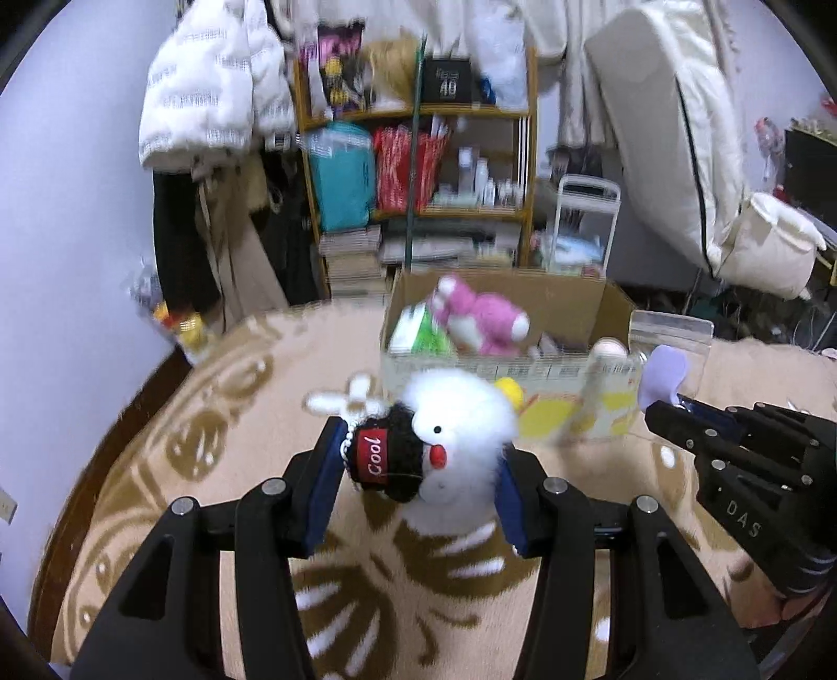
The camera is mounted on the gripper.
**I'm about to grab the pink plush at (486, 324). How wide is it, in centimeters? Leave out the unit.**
5.2

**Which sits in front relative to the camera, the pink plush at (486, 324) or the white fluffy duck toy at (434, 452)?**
white fluffy duck toy

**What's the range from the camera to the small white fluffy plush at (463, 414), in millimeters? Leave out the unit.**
99

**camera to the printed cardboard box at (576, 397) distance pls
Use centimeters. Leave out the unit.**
23.8

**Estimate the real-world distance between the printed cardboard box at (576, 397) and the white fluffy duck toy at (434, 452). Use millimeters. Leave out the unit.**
193

